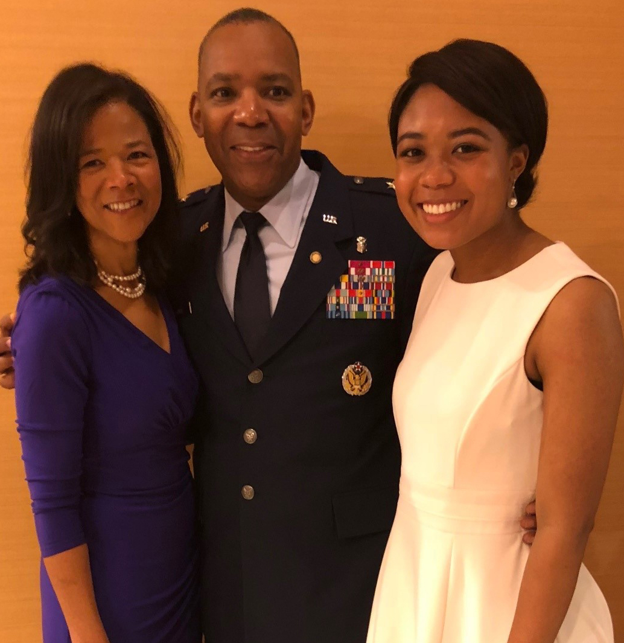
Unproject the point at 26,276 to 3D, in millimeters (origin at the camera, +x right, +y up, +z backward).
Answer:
(-543, 86, -1216)

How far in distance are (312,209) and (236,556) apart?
2.45 feet

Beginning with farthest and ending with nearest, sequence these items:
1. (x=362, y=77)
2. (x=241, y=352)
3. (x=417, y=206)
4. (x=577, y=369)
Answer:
(x=362, y=77)
(x=241, y=352)
(x=417, y=206)
(x=577, y=369)

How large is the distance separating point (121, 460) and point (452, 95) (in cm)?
89

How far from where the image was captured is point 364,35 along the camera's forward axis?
5.13 feet

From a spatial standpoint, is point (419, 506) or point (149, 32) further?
point (149, 32)

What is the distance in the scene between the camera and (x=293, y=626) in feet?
4.33

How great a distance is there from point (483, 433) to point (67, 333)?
0.73 metres

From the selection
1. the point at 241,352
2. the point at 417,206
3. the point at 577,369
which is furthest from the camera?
the point at 241,352

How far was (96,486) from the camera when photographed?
1245 mm

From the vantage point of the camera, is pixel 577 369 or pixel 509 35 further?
pixel 509 35

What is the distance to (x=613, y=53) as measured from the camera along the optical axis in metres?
1.64

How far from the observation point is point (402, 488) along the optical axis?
119cm

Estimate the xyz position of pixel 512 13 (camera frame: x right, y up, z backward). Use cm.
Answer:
(50, 77, -159)

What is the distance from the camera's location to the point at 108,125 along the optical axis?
3.88ft

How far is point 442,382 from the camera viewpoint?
1065 mm

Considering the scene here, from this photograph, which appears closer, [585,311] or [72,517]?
[585,311]

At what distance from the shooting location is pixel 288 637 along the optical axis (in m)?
1.32

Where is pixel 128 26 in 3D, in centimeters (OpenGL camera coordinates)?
(-43, 70, -150)

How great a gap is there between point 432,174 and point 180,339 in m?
0.64

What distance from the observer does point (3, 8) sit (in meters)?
1.47

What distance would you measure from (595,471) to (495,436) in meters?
0.15

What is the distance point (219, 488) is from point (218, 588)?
0.22 metres
